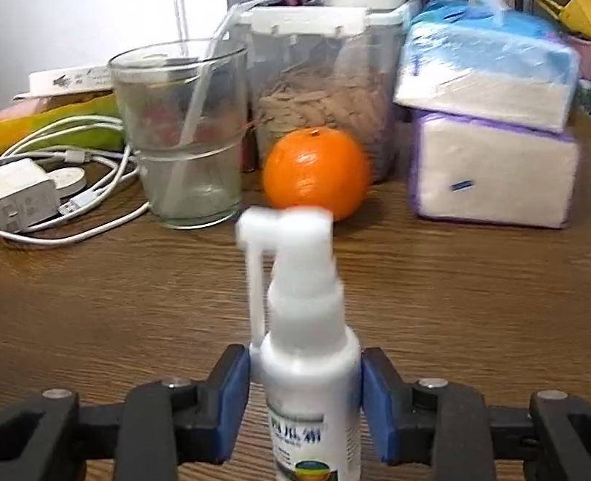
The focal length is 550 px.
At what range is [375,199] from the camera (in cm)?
36.9

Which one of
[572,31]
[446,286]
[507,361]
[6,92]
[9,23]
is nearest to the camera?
[507,361]

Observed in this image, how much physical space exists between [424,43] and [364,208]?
11.6 centimetres

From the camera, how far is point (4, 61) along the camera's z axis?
9.444ft

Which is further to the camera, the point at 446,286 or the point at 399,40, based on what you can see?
the point at 399,40

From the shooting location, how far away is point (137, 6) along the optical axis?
2528 millimetres

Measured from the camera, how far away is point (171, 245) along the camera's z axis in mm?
329

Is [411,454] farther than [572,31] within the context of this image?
No

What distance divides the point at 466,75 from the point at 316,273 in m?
0.22

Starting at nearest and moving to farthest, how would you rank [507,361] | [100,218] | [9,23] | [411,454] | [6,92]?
[411,454] → [507,361] → [100,218] → [9,23] → [6,92]

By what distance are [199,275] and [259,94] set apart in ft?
0.49

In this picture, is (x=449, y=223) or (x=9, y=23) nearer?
(x=449, y=223)

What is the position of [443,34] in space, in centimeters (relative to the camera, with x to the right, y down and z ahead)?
(8.4, -11.7, 29.0)

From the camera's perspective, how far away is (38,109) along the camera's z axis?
1.435ft

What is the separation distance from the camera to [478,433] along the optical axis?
0.08 metres

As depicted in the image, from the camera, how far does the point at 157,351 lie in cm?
24.7

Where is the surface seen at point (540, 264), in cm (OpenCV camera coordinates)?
(14.0, 1.5, 29.3)

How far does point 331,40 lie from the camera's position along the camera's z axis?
33.8 cm

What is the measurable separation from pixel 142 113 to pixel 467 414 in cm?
26.5

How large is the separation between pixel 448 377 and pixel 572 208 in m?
0.20

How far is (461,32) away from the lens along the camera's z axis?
0.29m

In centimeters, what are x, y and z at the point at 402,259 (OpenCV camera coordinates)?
(6.0, 1.1, 30.5)

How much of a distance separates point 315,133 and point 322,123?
47 mm
